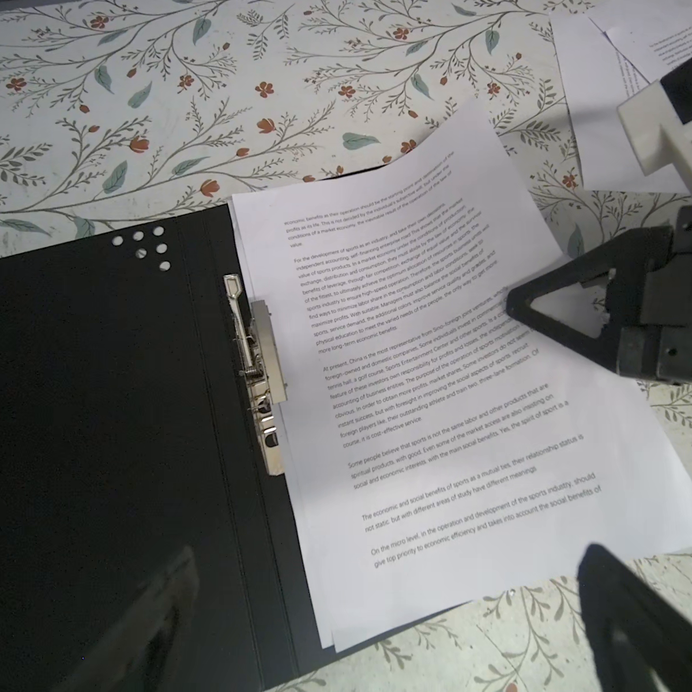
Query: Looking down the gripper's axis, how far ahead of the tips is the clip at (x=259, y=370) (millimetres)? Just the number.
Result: 170
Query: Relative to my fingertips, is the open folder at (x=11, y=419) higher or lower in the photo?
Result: higher
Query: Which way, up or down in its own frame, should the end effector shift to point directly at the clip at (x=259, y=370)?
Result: down
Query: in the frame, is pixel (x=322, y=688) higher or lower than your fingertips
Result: lower
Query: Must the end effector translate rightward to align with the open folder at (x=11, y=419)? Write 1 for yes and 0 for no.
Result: 0
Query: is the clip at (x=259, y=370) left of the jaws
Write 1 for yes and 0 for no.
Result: 1
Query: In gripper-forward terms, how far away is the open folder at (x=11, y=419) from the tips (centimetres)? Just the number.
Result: 14.8
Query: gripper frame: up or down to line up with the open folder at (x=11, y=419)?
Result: down
